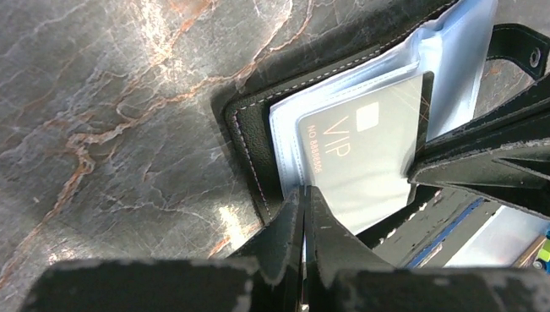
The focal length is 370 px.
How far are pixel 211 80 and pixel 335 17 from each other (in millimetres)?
51

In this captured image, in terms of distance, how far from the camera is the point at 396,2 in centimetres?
14.1

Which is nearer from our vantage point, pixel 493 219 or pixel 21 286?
pixel 21 286

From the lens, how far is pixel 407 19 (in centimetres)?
15.0

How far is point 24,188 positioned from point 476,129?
15.7 centimetres

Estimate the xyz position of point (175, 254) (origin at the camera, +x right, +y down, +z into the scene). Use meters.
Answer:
(-0.035, 0.035, 0.133)

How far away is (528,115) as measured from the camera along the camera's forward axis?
140mm

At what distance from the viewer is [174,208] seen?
4.87 inches

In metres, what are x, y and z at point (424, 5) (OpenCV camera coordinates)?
(0.066, -0.066, 0.153)

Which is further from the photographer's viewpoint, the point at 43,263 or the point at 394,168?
the point at 394,168

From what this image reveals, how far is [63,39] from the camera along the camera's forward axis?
0.09 meters

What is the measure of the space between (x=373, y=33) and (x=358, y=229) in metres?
0.09

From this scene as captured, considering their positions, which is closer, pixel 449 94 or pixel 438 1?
pixel 438 1

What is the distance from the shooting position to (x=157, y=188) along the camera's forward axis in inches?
4.59

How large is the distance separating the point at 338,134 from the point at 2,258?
10.6 cm

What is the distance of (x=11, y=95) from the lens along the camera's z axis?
85 mm

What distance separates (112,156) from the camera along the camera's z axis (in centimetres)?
10.4
